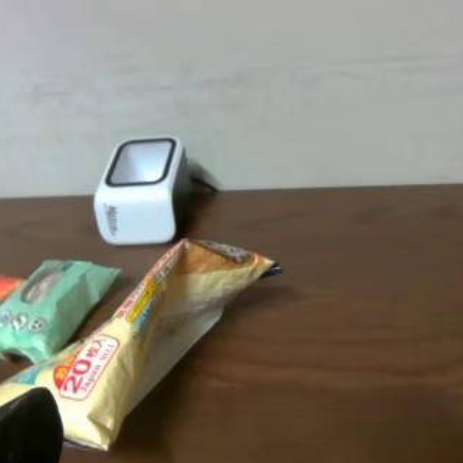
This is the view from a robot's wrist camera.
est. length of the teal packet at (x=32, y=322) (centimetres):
10.2
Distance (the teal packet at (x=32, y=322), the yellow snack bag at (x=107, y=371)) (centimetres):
15.0
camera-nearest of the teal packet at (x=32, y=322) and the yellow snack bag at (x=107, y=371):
yellow snack bag
